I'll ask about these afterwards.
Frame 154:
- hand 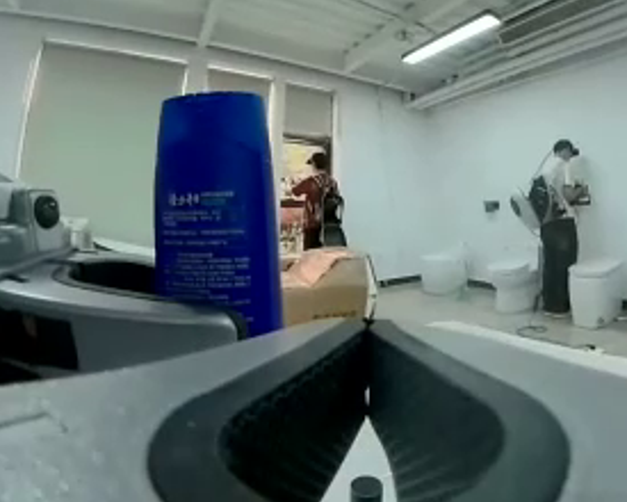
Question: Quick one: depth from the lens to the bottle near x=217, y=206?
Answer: 15 centimeters

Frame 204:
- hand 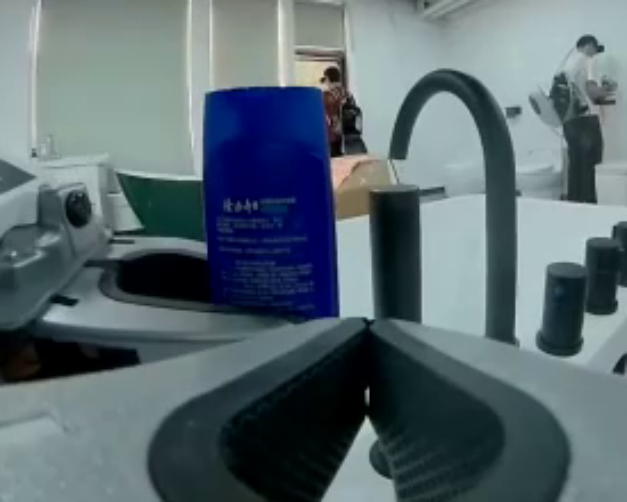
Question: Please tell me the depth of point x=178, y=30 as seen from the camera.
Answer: 296 centimeters

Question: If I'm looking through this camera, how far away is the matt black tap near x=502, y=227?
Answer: 23 centimeters

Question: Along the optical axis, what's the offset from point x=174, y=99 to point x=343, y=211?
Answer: -81 centimeters

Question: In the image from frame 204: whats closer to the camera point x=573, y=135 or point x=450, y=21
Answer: point x=573, y=135

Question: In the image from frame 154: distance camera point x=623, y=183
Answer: 227 centimeters

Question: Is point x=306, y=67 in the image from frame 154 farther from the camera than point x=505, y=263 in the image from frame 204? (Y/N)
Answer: Y

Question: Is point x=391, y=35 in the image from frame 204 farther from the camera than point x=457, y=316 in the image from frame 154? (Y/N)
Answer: Y

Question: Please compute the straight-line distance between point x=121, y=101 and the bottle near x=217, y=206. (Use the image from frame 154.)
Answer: 378 centimeters

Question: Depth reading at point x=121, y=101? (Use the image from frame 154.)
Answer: 310 centimeters

